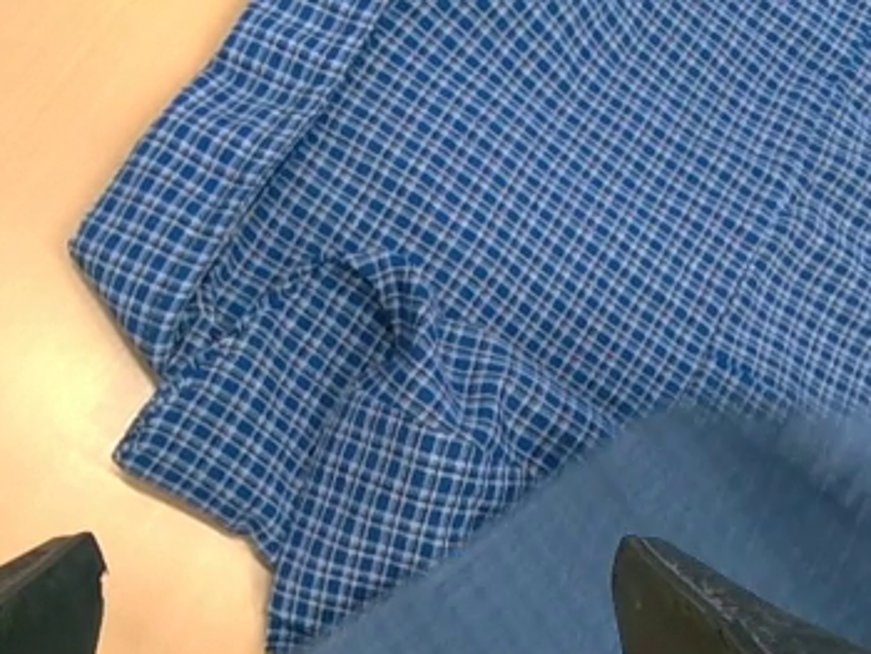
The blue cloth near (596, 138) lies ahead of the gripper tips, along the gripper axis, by 196 mm.
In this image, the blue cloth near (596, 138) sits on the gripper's right.
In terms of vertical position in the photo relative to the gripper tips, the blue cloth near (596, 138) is further up.
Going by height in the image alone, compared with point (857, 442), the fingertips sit lower.
